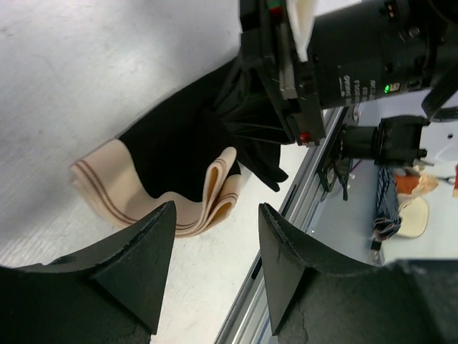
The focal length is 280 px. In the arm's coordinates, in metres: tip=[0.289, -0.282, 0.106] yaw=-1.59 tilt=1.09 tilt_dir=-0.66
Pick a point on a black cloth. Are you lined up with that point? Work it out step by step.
Black cloth: pixel (179, 140)
Where the gripper would land if it went straight down: (136, 191)
Gap right in the picture ~ 0.035 m
Gap up in the picture ~ 0.037 m
Picture right, in the arm's axes = (cos(yaw), sin(yaw)) = (cos(-1.59), sin(-1.59)) = (-0.019, -1.000)
Picture up, in the arm's axes = (-sin(yaw), cos(yaw)) = (1.000, -0.019)
Move = gap right * picture right + gap up * picture up = 0.035 * (-0.019, -1.000) + 0.037 * (1.000, -0.019) = (0.036, -0.036) m
Goal = tip + move = (0.289, -0.282) + (0.036, -0.036) = (0.325, -0.318) m
Length of the move = sqrt(0.036**2 + (-0.036)**2) = 0.051 m
Lined up (within 0.02 m)? 0.051 >= 0.02, so no
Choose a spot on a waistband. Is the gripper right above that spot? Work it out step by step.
Waistband: pixel (108, 188)
Where the gripper would land if it went straight down: (136, 191)
Gap right in the picture ~ -0.022 m
Gap up in the picture ~ 0.005 m
Picture right, in the arm's axes = (cos(yaw), sin(yaw)) = (cos(-1.59), sin(-1.59)) = (-0.019, -1.000)
Picture up, in the arm's axes = (-sin(yaw), cos(yaw)) = (1.000, -0.019)
Move = gap right * picture right + gap up * picture up = -0.022 * (-0.019, -1.000) + 0.005 * (1.000, -0.019) = (0.005, 0.022) m
Goal = tip + move = (0.289, -0.282) + (0.005, 0.022) = (0.294, -0.260) m
Length of the move = sqrt(0.005**2 + 0.022**2) = 0.023 m
Lined up (within 0.02 m)? 0.023 >= 0.02, so no
